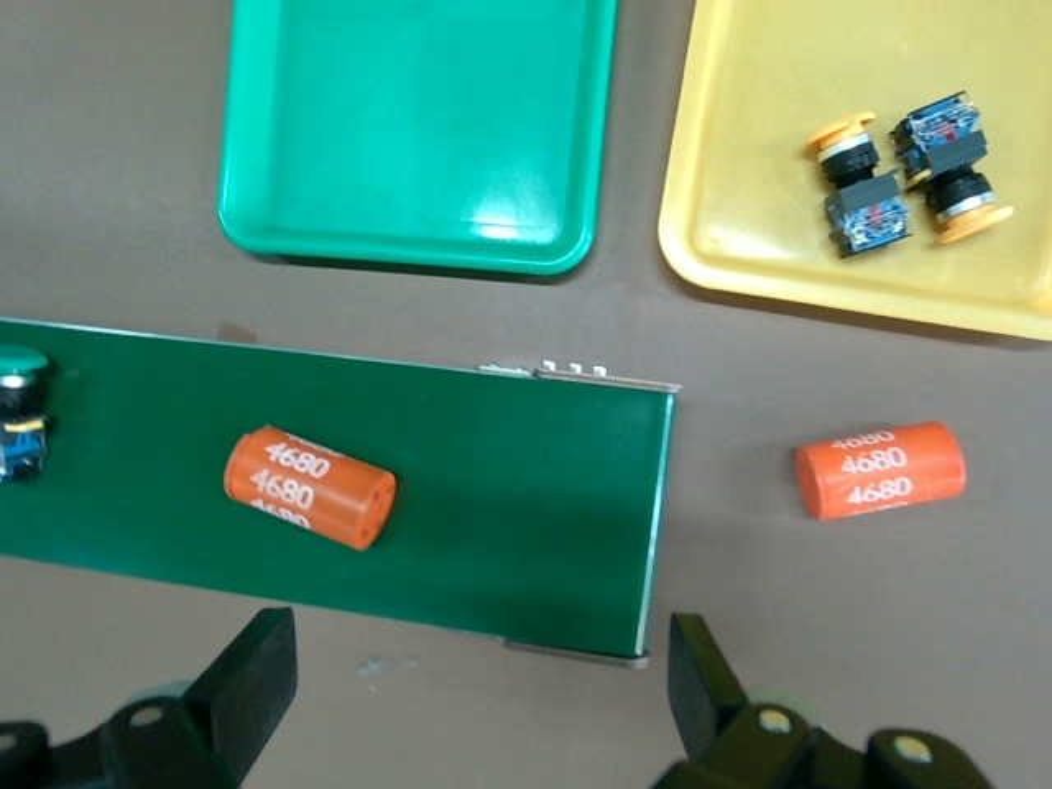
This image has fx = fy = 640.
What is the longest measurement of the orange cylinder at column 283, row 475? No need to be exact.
9 cm
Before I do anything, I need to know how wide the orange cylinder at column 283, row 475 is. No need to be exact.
5 cm
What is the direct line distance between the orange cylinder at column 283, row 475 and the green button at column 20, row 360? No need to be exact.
19 cm
